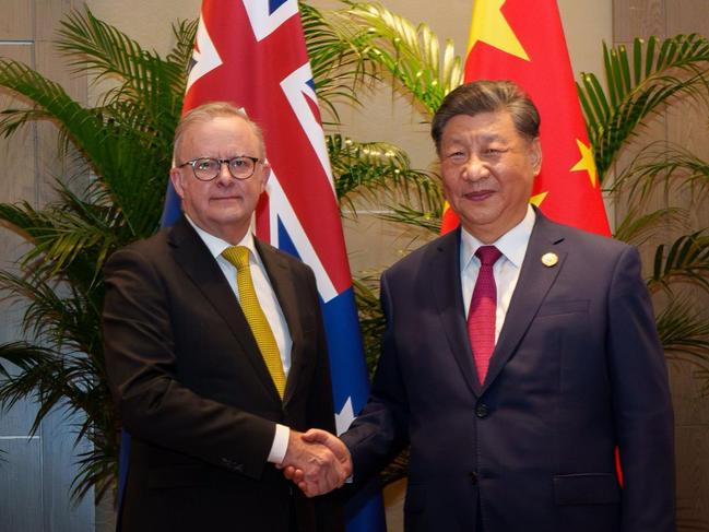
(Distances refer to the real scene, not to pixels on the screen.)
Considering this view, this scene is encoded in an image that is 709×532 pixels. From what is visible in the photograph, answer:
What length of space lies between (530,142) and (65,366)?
2831mm

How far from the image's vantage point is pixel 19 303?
187 inches

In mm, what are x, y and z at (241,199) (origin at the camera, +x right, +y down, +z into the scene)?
(-284, -168, 2416)

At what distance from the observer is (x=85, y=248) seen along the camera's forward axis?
390cm

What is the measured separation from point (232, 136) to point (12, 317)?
277 centimetres

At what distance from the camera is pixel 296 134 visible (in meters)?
3.14

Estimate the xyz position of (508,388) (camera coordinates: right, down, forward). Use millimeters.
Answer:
(360, 286, 2240)

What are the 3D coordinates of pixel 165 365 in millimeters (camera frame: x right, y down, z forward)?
(-437, 230, 2213)

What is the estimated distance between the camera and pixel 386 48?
4.97 metres

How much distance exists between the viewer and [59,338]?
12.6 ft

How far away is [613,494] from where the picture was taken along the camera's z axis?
7.25ft

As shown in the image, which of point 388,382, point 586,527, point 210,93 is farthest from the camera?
point 210,93

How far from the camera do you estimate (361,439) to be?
8.42ft

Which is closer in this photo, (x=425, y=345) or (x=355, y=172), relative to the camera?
(x=425, y=345)

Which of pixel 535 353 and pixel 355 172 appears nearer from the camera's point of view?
pixel 535 353

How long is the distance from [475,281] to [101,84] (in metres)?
3.06

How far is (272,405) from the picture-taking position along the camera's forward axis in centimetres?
229

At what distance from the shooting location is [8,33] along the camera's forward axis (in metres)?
4.81

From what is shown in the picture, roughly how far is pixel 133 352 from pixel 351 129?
2964mm

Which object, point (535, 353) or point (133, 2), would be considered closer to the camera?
point (535, 353)

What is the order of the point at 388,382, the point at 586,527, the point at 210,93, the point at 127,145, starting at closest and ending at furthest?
the point at 586,527
the point at 388,382
the point at 210,93
the point at 127,145

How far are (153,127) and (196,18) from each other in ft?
4.00

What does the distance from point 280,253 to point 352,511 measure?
0.96m
